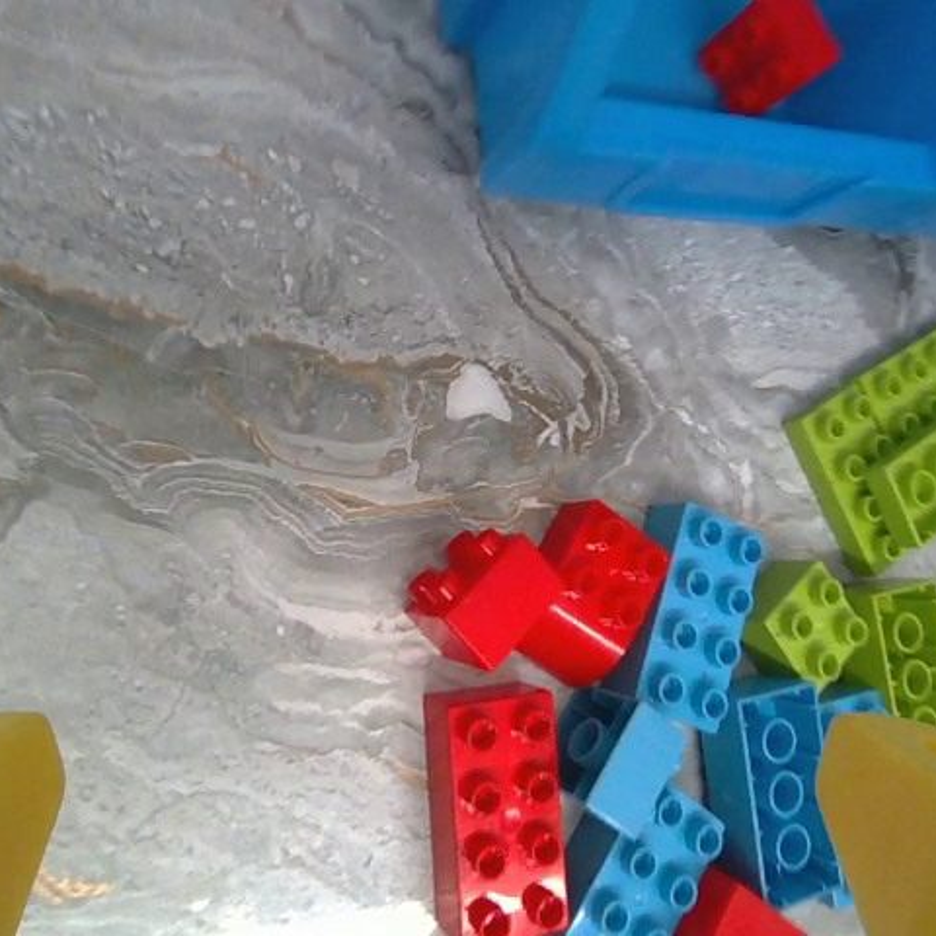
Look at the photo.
- which way should the gripper go, right or left, to give the blue brick @ column 619, row 745 more room?
- Left.
- robot gripper, reach the red neighbour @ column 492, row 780: which vertical image direction?
- Down.
- would sliding the red neighbour to the right take it further from the gripper?
- Yes.
